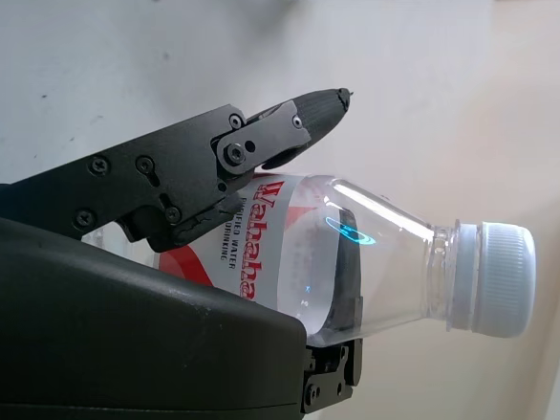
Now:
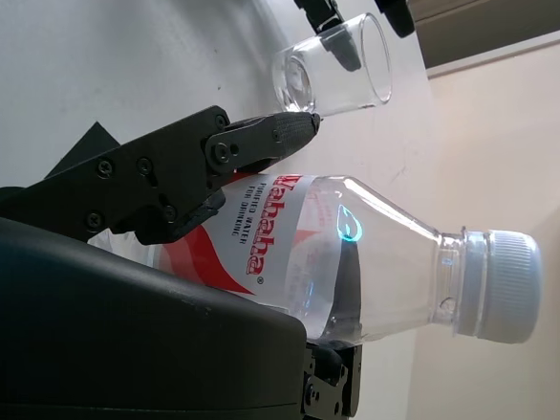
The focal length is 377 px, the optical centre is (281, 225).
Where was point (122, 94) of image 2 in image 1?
out of view
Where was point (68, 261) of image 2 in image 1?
on the gripper
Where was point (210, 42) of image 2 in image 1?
out of view
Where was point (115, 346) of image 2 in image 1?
on the gripper
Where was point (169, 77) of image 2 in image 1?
out of view
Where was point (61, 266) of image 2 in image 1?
on the gripper
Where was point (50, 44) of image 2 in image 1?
out of view
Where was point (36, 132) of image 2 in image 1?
out of view
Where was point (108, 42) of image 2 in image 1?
out of view
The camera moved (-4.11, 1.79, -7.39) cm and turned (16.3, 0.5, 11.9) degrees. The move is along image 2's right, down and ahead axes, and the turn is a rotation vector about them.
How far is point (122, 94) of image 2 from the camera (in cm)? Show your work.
Same point in image 1: out of view, so can't triangulate
Depth ≈ 19.8 cm
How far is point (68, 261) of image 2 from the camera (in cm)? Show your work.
Same point in image 1: it moves with the camera, so can't triangulate
Depth ≈ 5.3 cm
